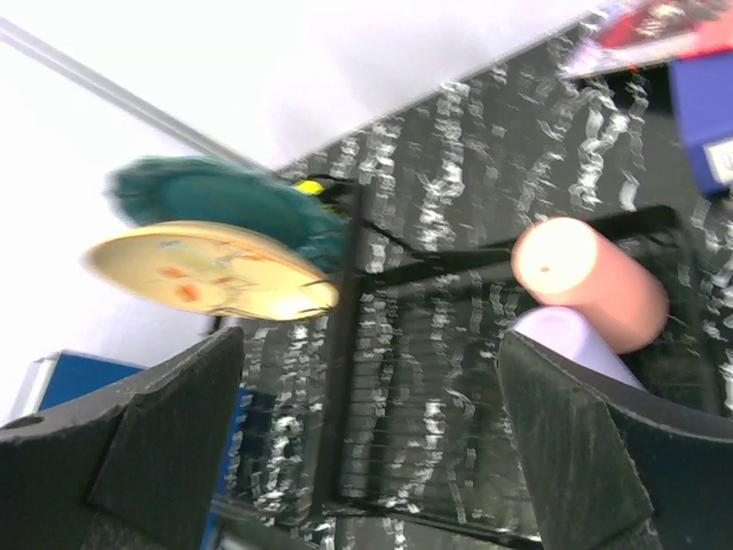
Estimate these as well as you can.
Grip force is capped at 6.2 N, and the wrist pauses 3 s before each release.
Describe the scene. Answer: A black rack stands on a dark, white-veined surface against a pale background. A teal plate and a cream plate with orange markings are at its left side, and a pinkish-orange cup and a lavender cup lie in it on the right. Blue objects sit near the left and right edges, with something red-patterned at the top right, and two dark gripper fingers show at the bottom.
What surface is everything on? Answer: A black surface with white marble-like veins
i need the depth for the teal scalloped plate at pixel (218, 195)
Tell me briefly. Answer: The depth is 36.3 cm.
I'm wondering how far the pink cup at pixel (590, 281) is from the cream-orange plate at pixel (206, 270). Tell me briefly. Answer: The distance is about 31.4 cm.
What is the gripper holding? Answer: Nothing visible; its fingers are apart
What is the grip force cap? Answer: 6.2 N
